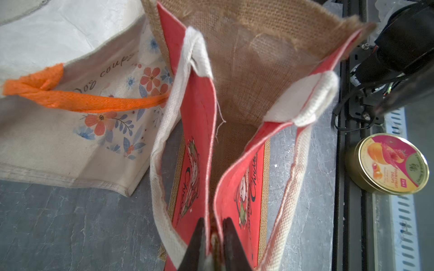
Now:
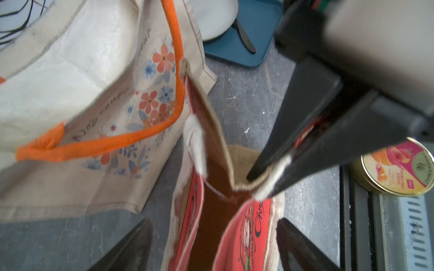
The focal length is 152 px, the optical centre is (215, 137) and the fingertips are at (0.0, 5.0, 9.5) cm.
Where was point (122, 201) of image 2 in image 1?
[112, 181]
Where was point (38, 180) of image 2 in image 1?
[23, 136]
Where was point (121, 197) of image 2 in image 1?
[111, 176]
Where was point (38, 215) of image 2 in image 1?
[20, 176]
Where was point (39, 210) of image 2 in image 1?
[21, 171]
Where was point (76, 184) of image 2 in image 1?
[65, 150]
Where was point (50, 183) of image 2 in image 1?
[36, 143]
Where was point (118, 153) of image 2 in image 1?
[113, 127]
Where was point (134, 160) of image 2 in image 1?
[130, 138]
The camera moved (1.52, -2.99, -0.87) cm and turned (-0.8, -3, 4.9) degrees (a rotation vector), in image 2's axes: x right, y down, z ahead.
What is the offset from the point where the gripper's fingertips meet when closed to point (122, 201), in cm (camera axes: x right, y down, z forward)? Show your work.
In image 1: (112, 181)
Lens distortion: small, but non-square pixels can throw off triangulation
Depth ≈ 28.7 cm
Right of the camera ≈ -17.6 cm
Down from the camera ≈ 11.4 cm
From the fingertips = (right, down, depth) − fingertips = (-17.6, 11.4, 28.7) − (0.0, 5.0, 9.5) = (-17.6, 6.4, 19.2) cm
Between the fingers? no
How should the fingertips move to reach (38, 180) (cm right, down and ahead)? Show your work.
In image 1: (23, 136)
Lens distortion: small, but non-square pixels can throw off triangulation
Depth ≈ 15.6 cm
Right of the camera ≈ -18.3 cm
Down from the camera ≈ 4.2 cm
From the fingertips = (right, down, depth) − fingertips = (-18.3, 4.2, 15.6) − (0.0, 5.0, 9.5) = (-18.3, -0.8, 6.1) cm
Between the fingers? no
